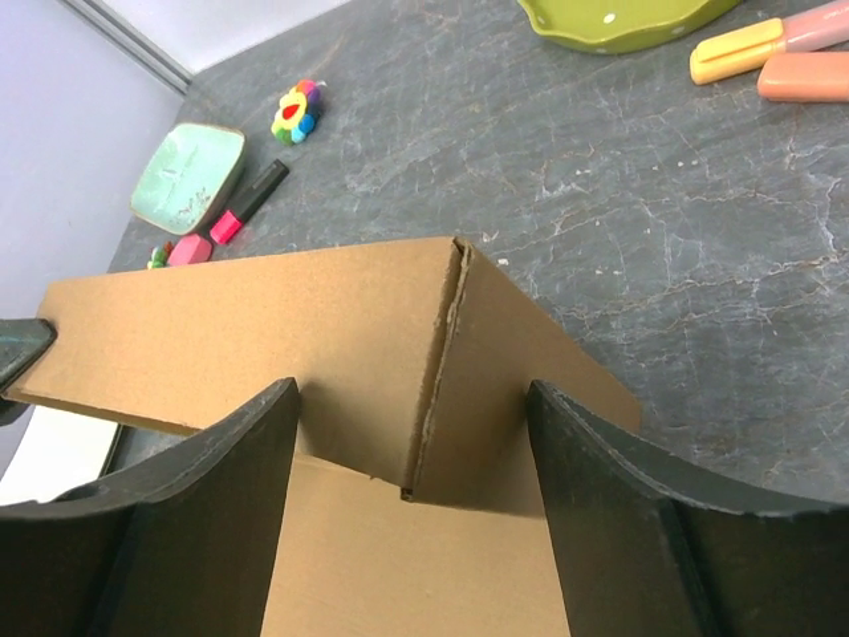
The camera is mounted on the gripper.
Question: Ignoring left-right and up-down, how far ahead of the fingers along the gripper's pointing direction is the pink highlighter near (738, 52) in mm?
Answer: 217 mm

Question: Can you tell me the distance from the gripper's fingers to the paper box near (411, 344) in mm?
Answer: 30 mm

Question: Which way must you shift to be aligned with the marker near (252, 198): left or right?
Answer: left

Question: Determine the left-right offset of the pink highlighter near (738, 52) from the fingertips. Measure in mm.
Answer: 180 mm to the right

Question: how far ahead along the gripper direction is the marker near (252, 198)
Measure in mm.
Answer: 356 mm

